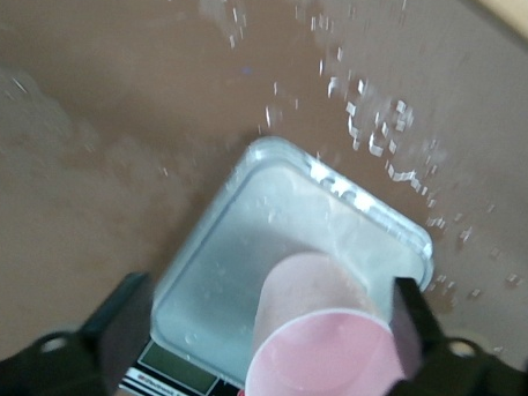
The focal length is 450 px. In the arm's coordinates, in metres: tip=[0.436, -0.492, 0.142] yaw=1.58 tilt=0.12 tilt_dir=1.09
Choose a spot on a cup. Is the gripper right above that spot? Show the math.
Cup: at (326, 350)
Spot straight below the gripper: (265, 213)
Gap right in the image ~ 0.032 m
Gap up in the image ~ -0.076 m
Image right, in the arm's axes = (cos(yaw), sin(yaw)) = (cos(1.58), sin(1.58)) = (-0.009, 1.000)
Image up, in the arm's axes = (-sin(yaw), cos(yaw)) = (-1.000, -0.009)
Move = gap right * image right + gap up * image up = 0.032 * (-0.009, 1.000) + (-0.076) * (-1.000, -0.009) = (0.076, 0.033) m
Target = tip + move = (0.436, -0.492) + (0.076, 0.033) = (0.512, -0.459) m
Length of the move = sqrt(0.076**2 + 0.033**2) = 0.083 m
Lined up (within 0.02 m)? 0.083 >= 0.02, so no
